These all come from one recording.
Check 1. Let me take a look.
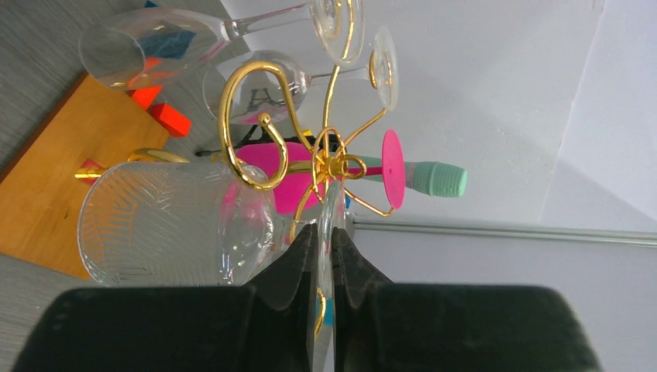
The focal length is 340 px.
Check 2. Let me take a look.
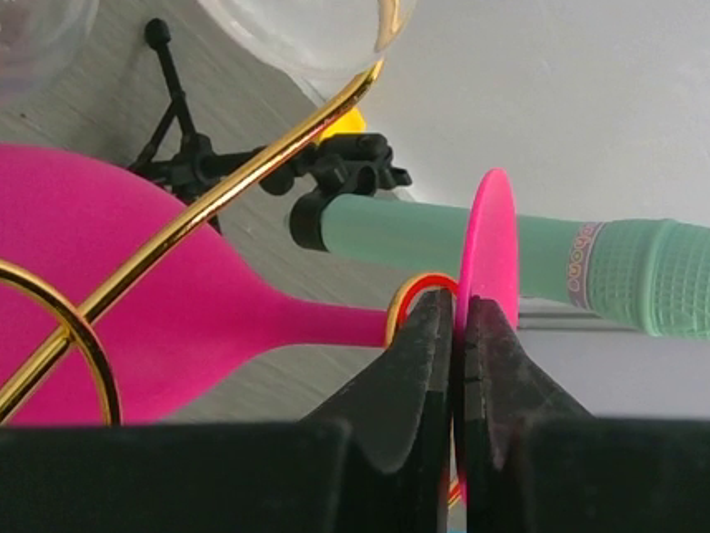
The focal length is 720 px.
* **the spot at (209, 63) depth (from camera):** 572 mm
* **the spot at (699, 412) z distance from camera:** 878 mm
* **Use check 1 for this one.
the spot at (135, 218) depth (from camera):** 142 mm
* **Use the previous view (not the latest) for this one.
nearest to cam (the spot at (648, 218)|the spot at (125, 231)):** the spot at (125, 231)
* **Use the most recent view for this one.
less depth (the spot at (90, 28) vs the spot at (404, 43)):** the spot at (90, 28)
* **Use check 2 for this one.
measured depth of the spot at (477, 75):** 615 mm
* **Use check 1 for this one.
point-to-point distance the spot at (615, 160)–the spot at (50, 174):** 977 mm
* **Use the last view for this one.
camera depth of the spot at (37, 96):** 457 mm
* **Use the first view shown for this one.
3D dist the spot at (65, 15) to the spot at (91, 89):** 85 mm
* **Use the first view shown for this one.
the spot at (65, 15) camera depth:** 369 mm
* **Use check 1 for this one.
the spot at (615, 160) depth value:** 713 mm
